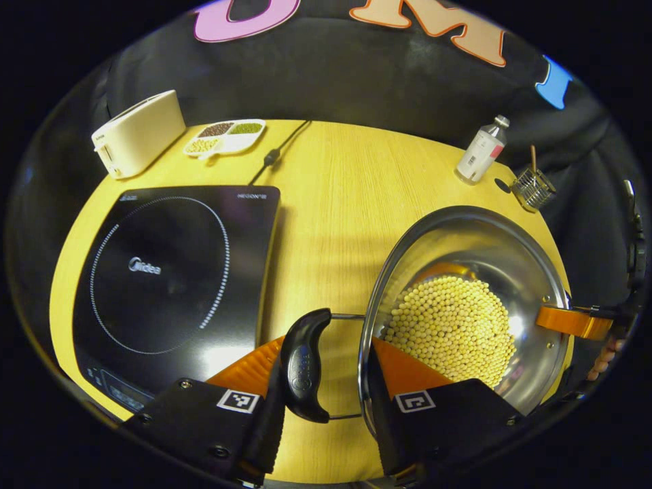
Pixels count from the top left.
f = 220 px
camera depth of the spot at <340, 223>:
27 centimetres
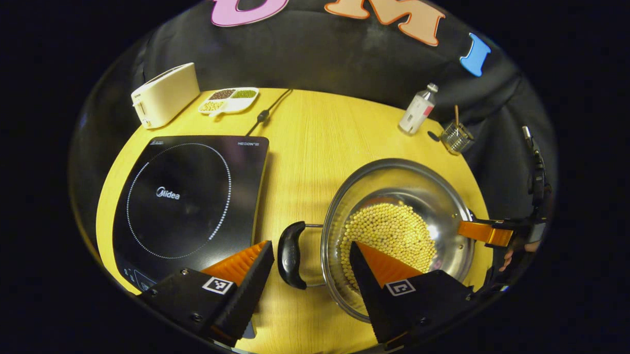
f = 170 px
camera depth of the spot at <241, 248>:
14 centimetres
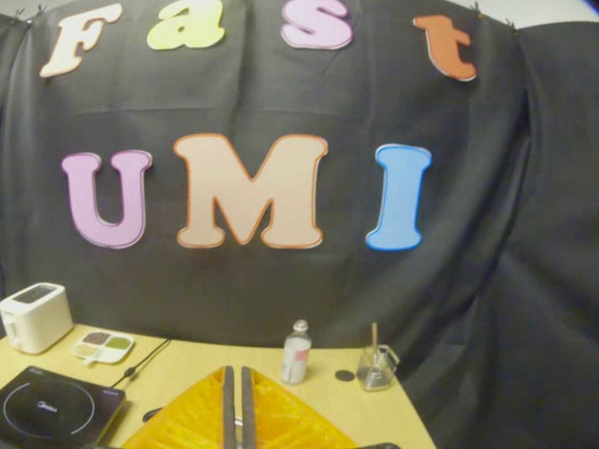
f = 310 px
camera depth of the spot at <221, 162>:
74 centimetres
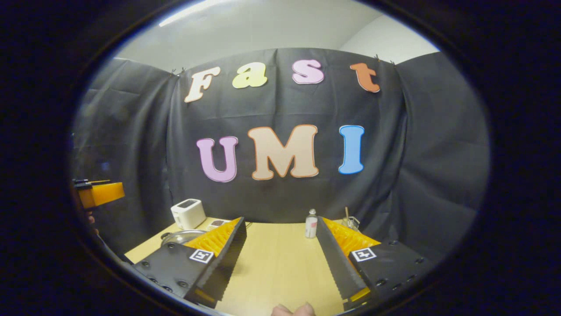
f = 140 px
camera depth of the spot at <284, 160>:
77 centimetres
